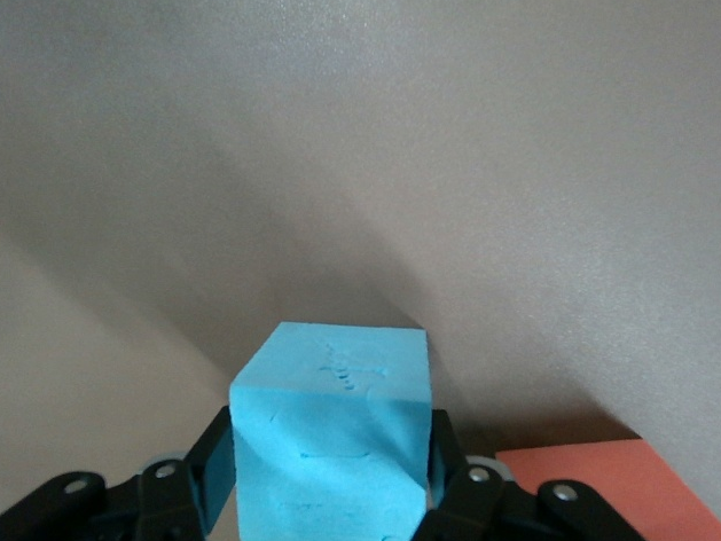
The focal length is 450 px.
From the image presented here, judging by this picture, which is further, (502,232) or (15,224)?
(15,224)

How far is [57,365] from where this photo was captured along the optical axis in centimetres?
20.6

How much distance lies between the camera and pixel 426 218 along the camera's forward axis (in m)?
0.175

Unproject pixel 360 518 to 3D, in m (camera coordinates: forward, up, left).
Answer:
(0.137, -0.078, 0.000)

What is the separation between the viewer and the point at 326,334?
7.00 inches

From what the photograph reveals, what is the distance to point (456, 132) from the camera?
0.167 metres

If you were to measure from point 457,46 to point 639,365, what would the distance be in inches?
5.67

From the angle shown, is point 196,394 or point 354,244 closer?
point 354,244

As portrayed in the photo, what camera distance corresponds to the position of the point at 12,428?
0.217m

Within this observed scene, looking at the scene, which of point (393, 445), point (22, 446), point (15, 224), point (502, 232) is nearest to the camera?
point (393, 445)

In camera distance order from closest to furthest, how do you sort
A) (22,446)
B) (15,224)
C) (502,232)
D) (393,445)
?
(393,445)
(502,232)
(15,224)
(22,446)

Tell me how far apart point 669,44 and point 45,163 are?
24.4 centimetres

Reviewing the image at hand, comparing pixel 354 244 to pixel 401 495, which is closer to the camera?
pixel 401 495

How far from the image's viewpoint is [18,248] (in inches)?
7.70

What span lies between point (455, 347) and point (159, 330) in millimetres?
130

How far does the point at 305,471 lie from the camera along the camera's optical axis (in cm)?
13.5

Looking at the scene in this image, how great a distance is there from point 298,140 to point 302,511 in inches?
5.17

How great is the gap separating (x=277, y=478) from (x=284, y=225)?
9.4cm

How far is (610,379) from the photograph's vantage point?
18.1cm

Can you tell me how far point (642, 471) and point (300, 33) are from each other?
0.210m

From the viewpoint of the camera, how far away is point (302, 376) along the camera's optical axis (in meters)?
0.141

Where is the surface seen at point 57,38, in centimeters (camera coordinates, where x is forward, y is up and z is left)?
(17.4, 9.1, 11.9)

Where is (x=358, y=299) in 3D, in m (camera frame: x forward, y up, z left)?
(0.185, -0.012, 0.001)
